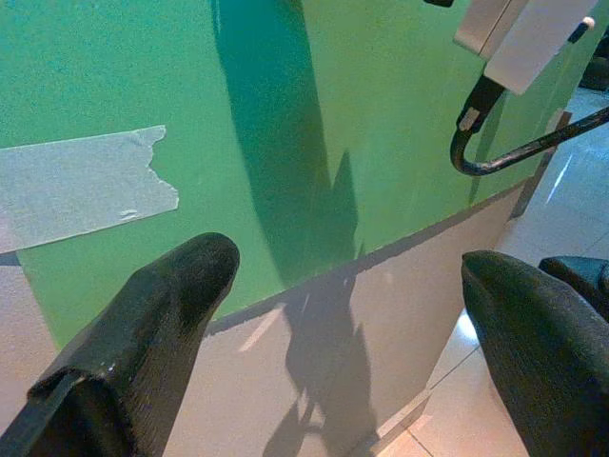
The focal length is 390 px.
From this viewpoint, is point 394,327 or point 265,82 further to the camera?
point 394,327

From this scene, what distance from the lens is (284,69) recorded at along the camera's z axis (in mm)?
209

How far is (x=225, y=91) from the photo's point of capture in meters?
0.195

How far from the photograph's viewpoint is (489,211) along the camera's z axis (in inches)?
21.66

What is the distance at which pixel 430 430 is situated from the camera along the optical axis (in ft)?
2.896

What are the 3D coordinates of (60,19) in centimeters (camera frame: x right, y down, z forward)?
(-9.0, -7.5, 13.9)

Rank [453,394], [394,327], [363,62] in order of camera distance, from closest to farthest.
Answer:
[363,62]
[394,327]
[453,394]

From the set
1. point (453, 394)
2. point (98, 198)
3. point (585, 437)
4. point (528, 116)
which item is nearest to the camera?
point (585, 437)

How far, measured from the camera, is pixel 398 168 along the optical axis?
1.074 ft

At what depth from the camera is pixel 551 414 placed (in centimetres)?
6.6

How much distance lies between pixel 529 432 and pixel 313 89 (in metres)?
0.201

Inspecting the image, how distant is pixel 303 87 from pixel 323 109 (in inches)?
0.89

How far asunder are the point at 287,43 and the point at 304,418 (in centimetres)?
46.0

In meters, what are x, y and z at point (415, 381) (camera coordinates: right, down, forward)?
(0.221, 0.321, 0.802)

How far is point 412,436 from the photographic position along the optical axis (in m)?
0.871

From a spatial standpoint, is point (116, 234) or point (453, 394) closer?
point (116, 234)

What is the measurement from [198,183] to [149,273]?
14.2cm

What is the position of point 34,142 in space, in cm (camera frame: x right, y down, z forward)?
(-10.9, -3.4, 15.2)

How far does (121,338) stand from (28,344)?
0.593 feet

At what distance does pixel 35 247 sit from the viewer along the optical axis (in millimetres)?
172

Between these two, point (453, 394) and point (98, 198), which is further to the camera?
point (453, 394)

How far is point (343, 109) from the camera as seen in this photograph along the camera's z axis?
0.827 ft

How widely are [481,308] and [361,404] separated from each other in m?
0.611
